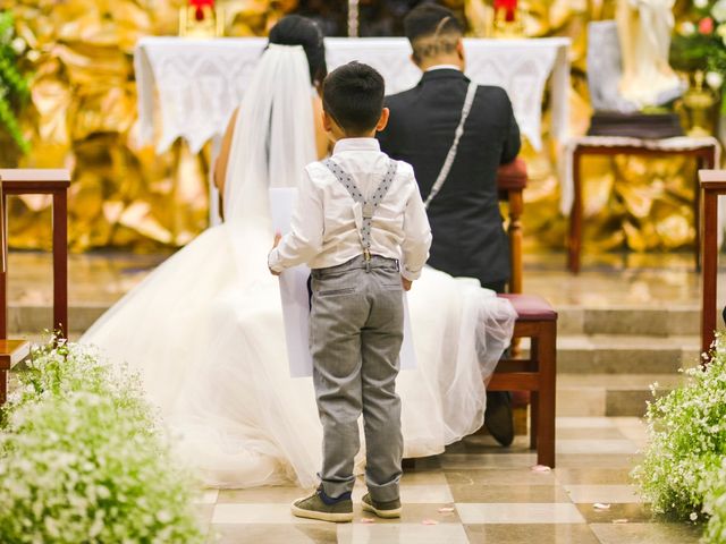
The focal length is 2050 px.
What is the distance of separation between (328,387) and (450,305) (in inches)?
58.5

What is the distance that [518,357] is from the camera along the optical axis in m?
9.41

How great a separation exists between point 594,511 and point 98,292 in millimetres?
4662

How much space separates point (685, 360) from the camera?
9.85 m

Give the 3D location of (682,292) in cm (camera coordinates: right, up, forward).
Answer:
(176, -12, 1133)

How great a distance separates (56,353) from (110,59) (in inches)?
317

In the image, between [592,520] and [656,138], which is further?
[656,138]

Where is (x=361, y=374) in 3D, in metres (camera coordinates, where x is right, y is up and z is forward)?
(-0.01, -0.33, 6.65)

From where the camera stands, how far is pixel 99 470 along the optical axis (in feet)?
16.7

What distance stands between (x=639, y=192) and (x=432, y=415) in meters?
7.04

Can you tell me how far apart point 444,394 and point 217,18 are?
6139 mm

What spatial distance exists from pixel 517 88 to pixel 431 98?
3579mm

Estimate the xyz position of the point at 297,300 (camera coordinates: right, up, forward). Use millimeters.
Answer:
(-216, -96, 6789)

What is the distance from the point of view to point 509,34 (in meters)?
12.6

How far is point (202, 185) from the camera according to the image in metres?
14.4

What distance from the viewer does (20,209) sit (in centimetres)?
1432

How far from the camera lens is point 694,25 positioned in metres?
14.0

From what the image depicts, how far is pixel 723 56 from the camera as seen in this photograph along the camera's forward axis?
45.0ft

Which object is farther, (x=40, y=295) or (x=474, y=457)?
(x=40, y=295)

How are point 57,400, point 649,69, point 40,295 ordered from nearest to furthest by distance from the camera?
point 57,400
point 40,295
point 649,69

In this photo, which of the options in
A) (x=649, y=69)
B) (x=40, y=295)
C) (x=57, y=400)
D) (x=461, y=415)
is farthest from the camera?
(x=649, y=69)

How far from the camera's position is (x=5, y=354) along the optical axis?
6034mm
